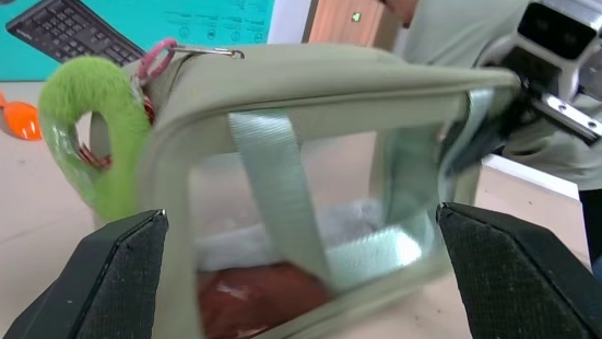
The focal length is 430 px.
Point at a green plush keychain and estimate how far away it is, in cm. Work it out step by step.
Pixel: (86, 85)
Endpoints: (51, 152), (149, 123)
Size in pixels = sqrt((149 - 51)^2 + (152 - 123)^2) = 102 px
Physical size: about 4.9 cm
Distance from the camera = focal length * physical size / size in pixels = 430 * 4.9 / 102 = 20.7 cm
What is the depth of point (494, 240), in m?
0.079
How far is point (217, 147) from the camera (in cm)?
17.9
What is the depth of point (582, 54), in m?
0.265
